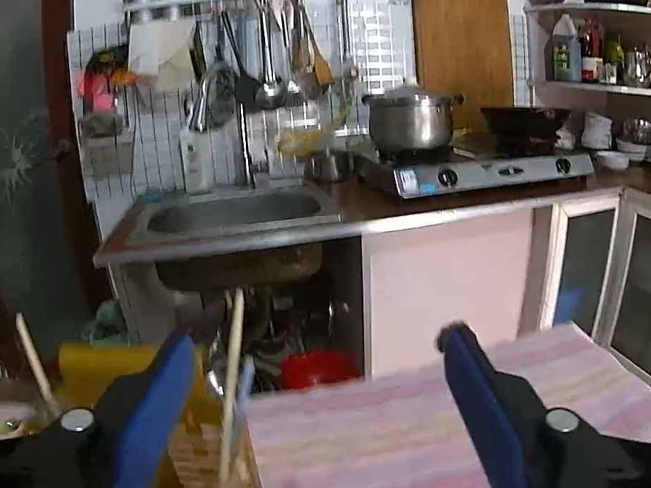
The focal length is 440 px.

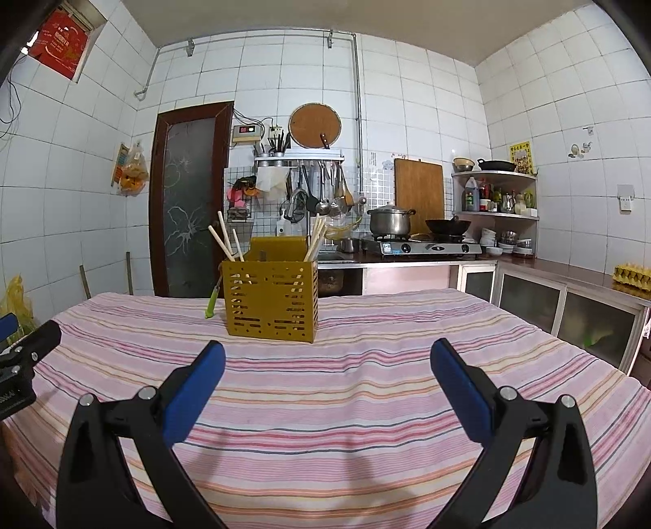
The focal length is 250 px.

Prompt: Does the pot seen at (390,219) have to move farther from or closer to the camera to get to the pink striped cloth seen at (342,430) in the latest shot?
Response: Closer.

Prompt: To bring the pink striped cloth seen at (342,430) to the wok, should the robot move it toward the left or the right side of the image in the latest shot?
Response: Right.

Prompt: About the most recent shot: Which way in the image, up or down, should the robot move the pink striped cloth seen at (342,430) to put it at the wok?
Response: Up.

